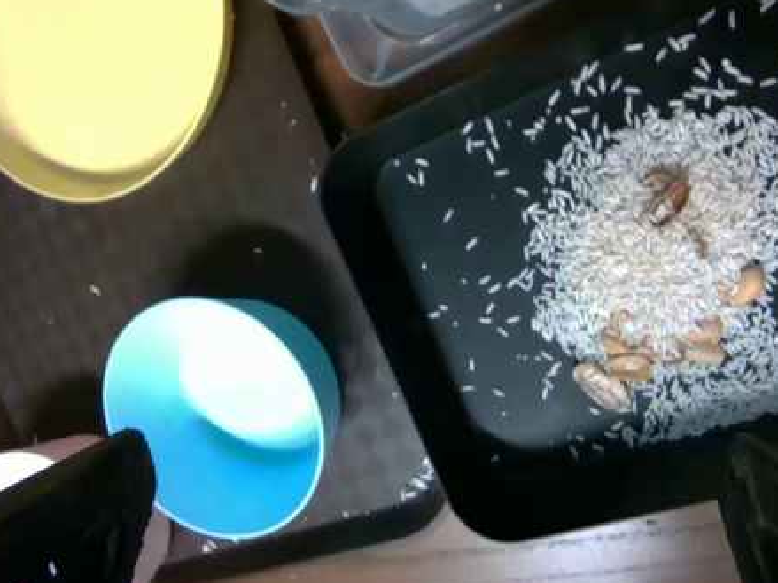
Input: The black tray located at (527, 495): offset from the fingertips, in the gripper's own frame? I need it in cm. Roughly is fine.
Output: right by 5, down by 14, forward by 13
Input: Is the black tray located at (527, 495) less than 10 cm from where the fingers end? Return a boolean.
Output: False
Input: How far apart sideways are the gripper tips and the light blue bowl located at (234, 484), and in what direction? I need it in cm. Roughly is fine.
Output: left by 10
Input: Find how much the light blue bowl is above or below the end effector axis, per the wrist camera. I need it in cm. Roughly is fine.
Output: down by 16
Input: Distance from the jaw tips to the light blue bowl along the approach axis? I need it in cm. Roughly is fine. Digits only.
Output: 16
